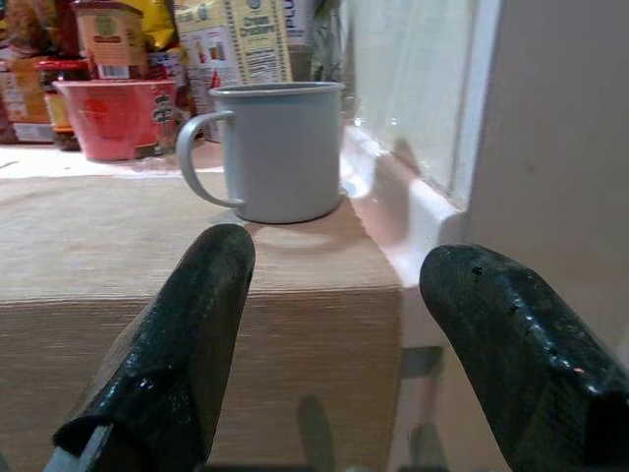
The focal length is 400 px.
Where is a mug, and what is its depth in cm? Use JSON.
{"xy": [280, 128], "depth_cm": 22.6}
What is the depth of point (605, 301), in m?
0.197
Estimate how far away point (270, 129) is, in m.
0.226
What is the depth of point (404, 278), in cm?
18.5
